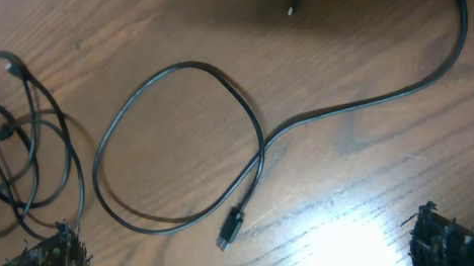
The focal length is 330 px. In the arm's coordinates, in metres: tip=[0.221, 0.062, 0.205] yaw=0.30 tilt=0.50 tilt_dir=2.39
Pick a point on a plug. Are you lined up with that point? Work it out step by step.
Plug: pixel (234, 222)
Going straight down, the gripper lands at: (300, 168)
Gap right in the picture ~ -0.062 m
Gap up in the picture ~ -0.053 m
Picture right, in the arm's axes = (cos(yaw), sin(yaw)) = (cos(0.30), sin(0.30)) = (0.955, 0.296)
Picture up, in the arm's axes = (-sin(yaw), cos(yaw)) = (-0.296, 0.955)
Move = gap right * picture right + gap up * picture up = -0.062 * (0.955, 0.296) + (-0.053) * (-0.296, 0.955) = (-0.044, -0.069) m
Goal = tip + move = (0.221, 0.062) + (-0.044, -0.069) = (0.177, -0.007) m
Length of the move = sqrt((-0.044)**2 + (-0.069)**2) = 0.082 m
Lined up (within 0.02 m)? 0.082 >= 0.02, so no
